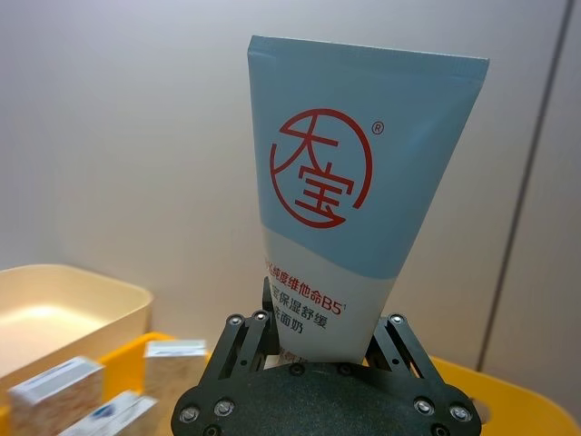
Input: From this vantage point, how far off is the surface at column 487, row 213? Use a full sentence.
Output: From the viewpoint of this photo, the surface at column 487, row 213 is 391 mm away.
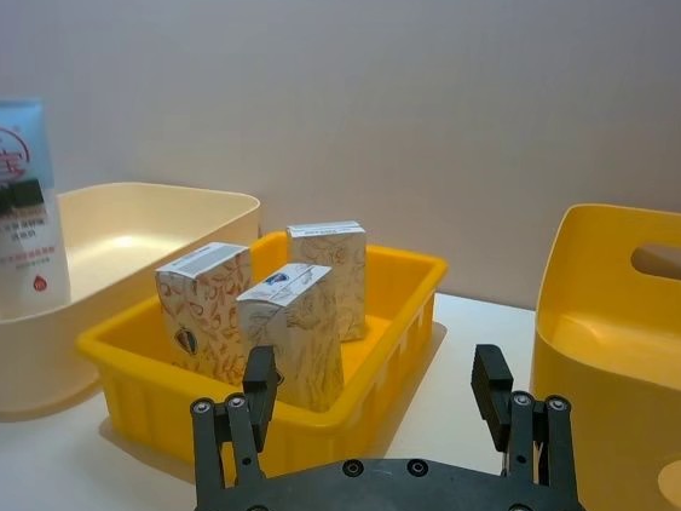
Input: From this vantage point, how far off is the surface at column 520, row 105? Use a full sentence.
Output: From the viewpoint of this photo, the surface at column 520, row 105 is 434 mm away.
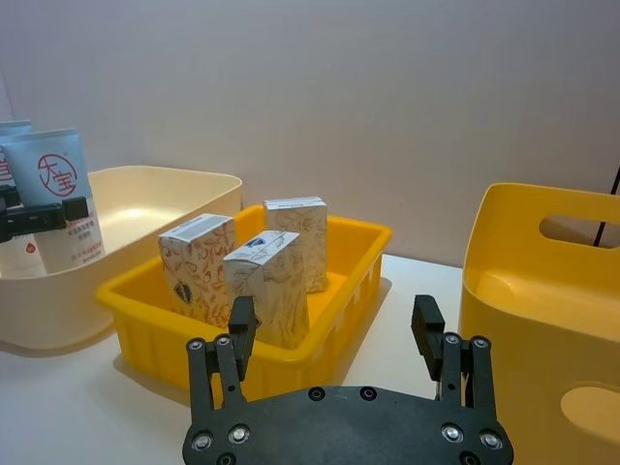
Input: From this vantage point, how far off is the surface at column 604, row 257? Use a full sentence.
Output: From the viewpoint of this photo, the surface at column 604, row 257 is 409 mm away.
